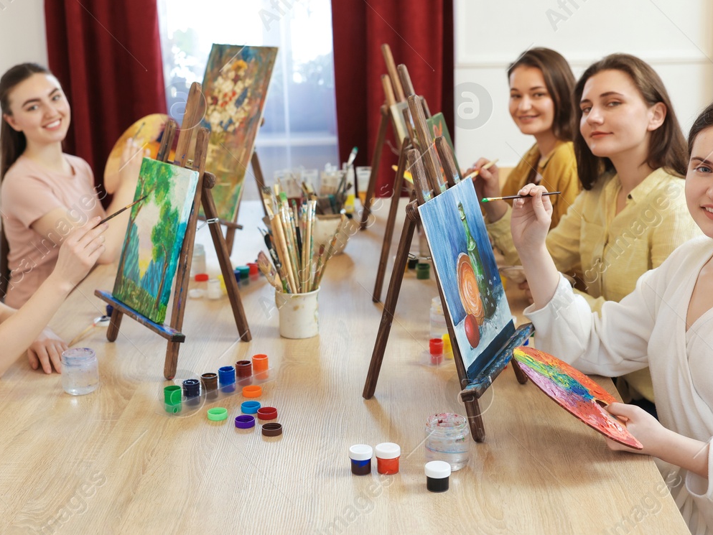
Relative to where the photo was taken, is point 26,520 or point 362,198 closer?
point 26,520

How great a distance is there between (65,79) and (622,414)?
3173mm

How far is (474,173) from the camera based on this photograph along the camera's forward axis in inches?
87.7

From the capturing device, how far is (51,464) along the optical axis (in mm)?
1458

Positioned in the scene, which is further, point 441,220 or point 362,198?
point 362,198

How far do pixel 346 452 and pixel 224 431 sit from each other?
226mm

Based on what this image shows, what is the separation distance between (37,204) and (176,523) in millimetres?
1652

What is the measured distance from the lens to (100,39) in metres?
3.84

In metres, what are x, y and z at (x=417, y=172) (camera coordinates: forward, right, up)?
(1.58, 0.10, 0.16)

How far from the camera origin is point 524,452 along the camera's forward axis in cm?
149

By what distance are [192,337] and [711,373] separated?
1.08 metres

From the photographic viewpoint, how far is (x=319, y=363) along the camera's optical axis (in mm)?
1882

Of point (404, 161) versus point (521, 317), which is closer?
point (521, 317)

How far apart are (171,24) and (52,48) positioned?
52cm

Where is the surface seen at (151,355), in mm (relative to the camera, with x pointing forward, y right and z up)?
(1932, -429, -185)

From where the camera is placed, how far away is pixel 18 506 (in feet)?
4.36

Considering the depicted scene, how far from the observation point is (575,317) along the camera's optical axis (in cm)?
176

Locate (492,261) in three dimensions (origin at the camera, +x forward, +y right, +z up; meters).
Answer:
(1.79, 0.26, 0.01)

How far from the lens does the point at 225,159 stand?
2.56 meters

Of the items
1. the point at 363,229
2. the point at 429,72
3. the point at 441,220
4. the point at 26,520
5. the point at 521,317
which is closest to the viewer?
the point at 26,520

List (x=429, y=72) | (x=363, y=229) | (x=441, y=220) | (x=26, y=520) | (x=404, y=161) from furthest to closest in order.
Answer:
(x=429, y=72), (x=363, y=229), (x=404, y=161), (x=441, y=220), (x=26, y=520)

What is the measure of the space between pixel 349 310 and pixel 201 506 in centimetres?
96

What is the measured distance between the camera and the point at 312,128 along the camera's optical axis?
160 inches
